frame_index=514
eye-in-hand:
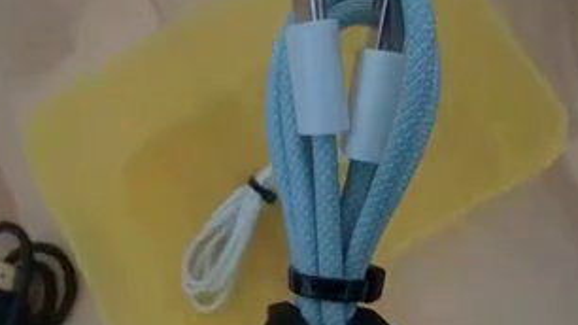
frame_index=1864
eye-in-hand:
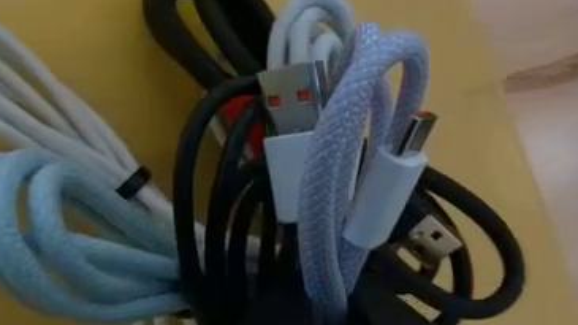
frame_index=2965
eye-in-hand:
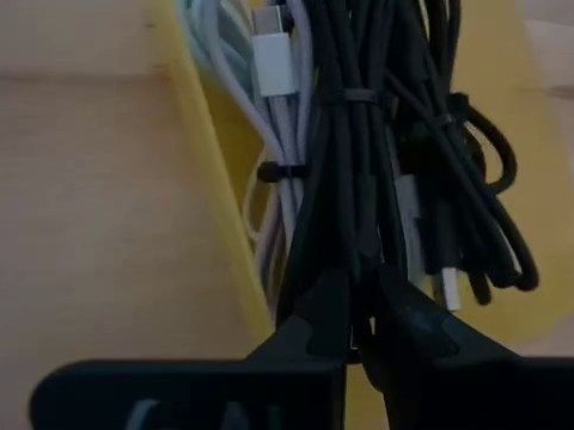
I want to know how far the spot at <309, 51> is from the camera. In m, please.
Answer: 0.119 m
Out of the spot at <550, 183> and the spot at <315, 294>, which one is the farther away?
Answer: the spot at <550, 183>
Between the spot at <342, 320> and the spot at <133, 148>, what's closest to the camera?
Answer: the spot at <342, 320>
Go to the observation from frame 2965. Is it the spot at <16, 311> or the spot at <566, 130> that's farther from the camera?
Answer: the spot at <566, 130>
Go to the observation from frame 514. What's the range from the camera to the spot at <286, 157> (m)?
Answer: 0.106 m
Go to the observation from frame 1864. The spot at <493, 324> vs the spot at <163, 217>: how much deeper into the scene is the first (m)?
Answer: 0.103 m
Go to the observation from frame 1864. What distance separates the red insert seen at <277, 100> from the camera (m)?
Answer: 0.102 m
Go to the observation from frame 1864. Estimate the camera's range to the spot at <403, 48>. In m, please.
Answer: 0.090 m
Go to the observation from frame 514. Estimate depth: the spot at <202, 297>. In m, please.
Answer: 0.290 m
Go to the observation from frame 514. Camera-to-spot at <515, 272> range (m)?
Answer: 0.282 m
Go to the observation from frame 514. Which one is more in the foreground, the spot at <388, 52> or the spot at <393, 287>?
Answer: the spot at <388, 52>
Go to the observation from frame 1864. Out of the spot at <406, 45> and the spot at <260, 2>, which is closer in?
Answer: the spot at <406, 45>
